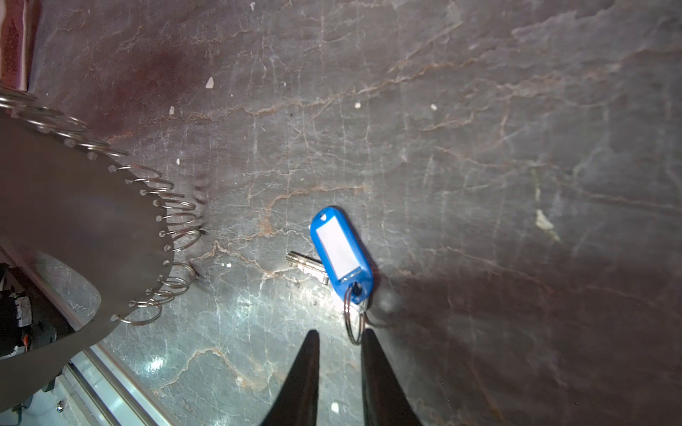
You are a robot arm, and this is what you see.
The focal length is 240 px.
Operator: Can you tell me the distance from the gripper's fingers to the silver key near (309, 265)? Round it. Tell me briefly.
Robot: About 5 cm straight-line.
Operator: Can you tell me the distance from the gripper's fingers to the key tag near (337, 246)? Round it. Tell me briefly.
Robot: About 4 cm straight-line.
